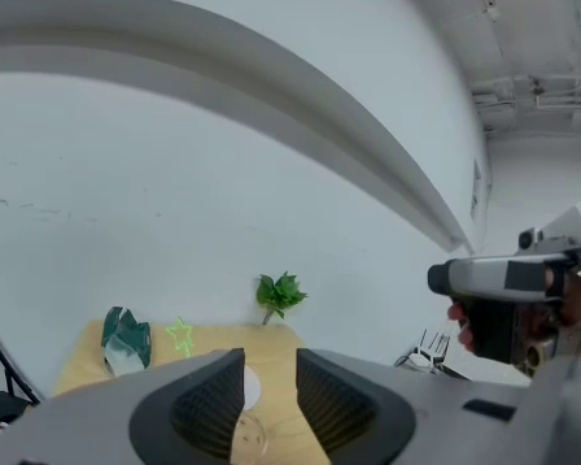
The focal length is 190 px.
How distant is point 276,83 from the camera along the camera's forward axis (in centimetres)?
53.3

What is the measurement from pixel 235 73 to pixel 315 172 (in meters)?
0.405

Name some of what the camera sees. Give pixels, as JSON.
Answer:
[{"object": "cup", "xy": [248, 438]}]

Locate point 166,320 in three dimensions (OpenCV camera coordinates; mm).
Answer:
(-349, 244, 457)

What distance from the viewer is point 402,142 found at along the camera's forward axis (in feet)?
2.210

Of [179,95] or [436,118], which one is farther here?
[436,118]

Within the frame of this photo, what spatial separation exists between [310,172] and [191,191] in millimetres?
393

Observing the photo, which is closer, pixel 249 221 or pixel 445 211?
pixel 249 221

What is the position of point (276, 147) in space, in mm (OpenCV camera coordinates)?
(-40, -265, 591)

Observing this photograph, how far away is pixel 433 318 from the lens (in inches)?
69.58

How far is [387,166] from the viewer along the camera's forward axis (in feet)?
2.885

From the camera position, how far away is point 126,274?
1.300 feet

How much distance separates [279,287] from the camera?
0.608 metres

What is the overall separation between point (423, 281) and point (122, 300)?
1792 mm

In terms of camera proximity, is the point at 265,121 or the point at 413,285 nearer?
the point at 265,121

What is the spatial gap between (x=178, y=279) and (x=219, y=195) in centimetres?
25.9

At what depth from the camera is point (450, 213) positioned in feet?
3.689

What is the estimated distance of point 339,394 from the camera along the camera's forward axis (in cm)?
6.6
